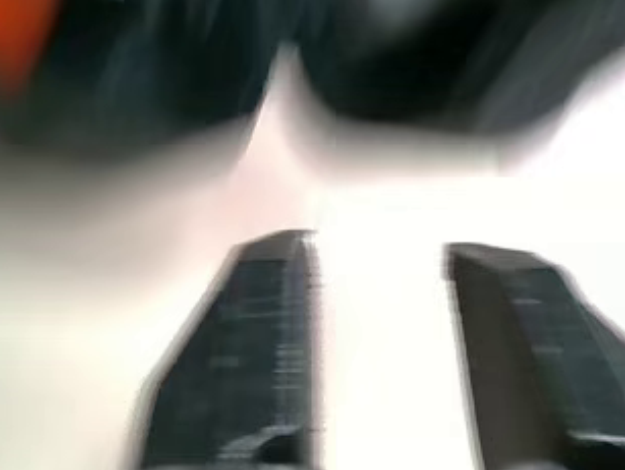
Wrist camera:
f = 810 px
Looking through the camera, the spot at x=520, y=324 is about 80 mm away.
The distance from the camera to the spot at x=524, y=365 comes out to 77 mm.
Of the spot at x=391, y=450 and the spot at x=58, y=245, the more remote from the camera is the spot at x=391, y=450.
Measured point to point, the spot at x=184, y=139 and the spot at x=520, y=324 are 84 mm apart.
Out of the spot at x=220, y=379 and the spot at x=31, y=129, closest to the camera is the spot at x=220, y=379.
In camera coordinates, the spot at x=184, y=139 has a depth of 147 mm.
